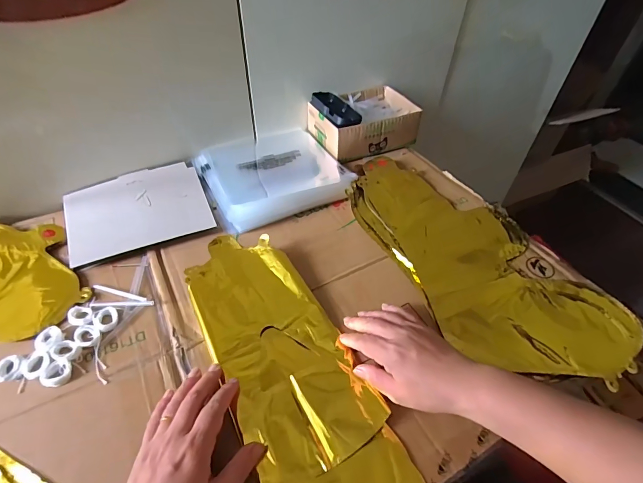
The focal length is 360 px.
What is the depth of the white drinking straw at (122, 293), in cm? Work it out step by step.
Opposite edges: (92, 285), (146, 300)
Physical span ≈ 7.1 cm
Span in pixels = √((146 - 92)² + (300 - 285)²) = 56 px
Depth = focal length · physical span / span in pixels = 360 · 7.1 / 56 = 45.6 cm
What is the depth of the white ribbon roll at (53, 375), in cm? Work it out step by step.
Opposite edges: (39, 376), (71, 376)
Physical span ≈ 3.4 cm
Span in pixels = 71 - 39 = 32 px
Depth = focal length · physical span / span in pixels = 360 · 3.4 / 32 = 38.2 cm
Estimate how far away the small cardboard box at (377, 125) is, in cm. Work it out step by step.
Opposite edges: (310, 133), (421, 109)
Physical span ≈ 22.2 cm
Span in pixels = √((421 - 310)² + (133 - 109)²) = 114 px
Depth = focal length · physical span / span in pixels = 360 · 22.2 / 114 = 70.1 cm
